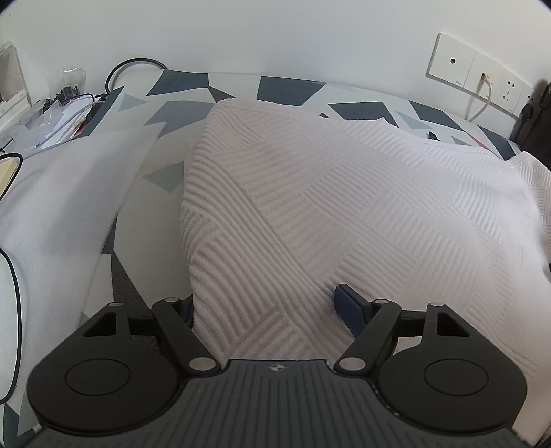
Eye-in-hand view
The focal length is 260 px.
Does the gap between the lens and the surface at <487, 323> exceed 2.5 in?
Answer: Yes
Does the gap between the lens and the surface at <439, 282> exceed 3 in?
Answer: Yes
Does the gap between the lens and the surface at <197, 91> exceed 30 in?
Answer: No
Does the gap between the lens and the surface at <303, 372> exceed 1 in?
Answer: Yes
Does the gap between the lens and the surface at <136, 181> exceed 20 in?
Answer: No
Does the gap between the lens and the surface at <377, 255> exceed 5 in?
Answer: Yes
